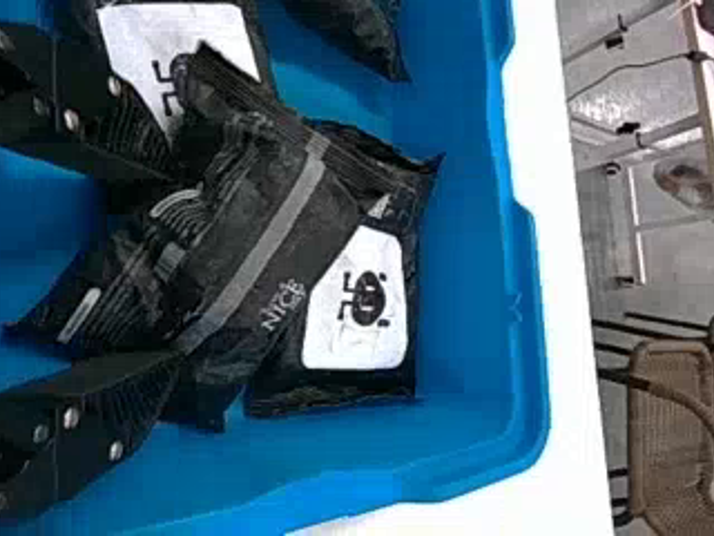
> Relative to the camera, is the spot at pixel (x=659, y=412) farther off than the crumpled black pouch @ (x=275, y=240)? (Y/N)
Y
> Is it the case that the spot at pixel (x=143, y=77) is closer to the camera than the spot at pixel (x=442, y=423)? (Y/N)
Y
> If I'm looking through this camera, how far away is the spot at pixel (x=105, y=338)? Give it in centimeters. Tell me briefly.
16.8 cm, roughly.
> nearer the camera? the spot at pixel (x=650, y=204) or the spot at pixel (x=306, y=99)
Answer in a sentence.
The nearer one is the spot at pixel (x=306, y=99).
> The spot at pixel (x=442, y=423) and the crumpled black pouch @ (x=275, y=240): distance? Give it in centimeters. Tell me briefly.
Estimated: 11.7 cm.
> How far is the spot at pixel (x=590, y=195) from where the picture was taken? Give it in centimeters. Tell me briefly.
Roughly 188.8 cm.
